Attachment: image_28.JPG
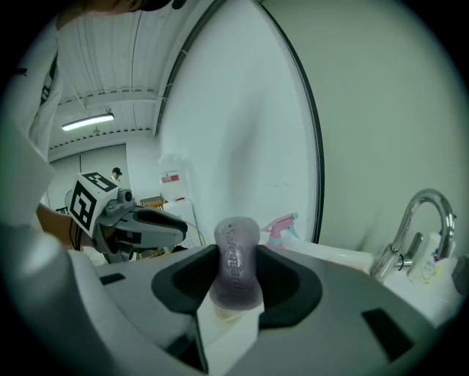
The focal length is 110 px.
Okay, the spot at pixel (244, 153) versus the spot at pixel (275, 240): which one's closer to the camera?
The spot at pixel (275, 240).
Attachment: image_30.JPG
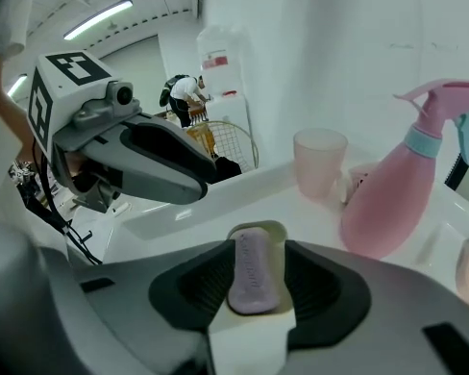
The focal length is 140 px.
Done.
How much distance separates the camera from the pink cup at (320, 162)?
Roughly 0.160 m.
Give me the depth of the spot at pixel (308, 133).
Roughly 0.195 m.
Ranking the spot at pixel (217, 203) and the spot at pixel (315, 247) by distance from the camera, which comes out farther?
The spot at pixel (217, 203).
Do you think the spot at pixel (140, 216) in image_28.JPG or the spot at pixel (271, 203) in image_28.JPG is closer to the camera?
The spot at pixel (140, 216) in image_28.JPG.
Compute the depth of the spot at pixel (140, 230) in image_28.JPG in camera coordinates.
Roughly 0.116 m.
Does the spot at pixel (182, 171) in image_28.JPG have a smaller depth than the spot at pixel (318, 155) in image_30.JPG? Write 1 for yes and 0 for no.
0
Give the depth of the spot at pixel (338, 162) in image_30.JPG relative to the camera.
Roughly 0.157 m.
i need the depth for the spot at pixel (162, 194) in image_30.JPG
Roughly 0.109 m.
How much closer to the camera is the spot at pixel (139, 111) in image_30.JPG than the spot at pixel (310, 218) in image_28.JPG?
0.192 m.
